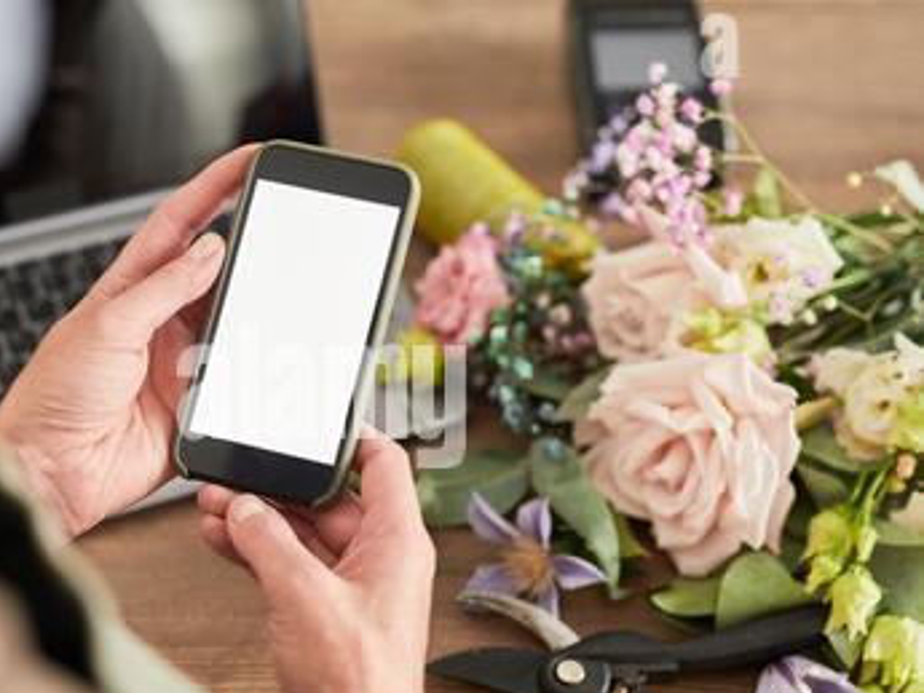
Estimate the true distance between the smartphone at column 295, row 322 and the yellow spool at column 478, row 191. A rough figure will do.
Close to 204 millimeters.
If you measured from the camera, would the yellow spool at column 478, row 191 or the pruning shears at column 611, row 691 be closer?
The closer one is the pruning shears.
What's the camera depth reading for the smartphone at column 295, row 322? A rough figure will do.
About 944 millimeters from the camera.
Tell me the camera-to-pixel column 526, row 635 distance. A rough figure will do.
It's 991 millimeters away.
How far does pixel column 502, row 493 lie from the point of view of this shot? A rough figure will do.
I'd say 1025 millimeters.
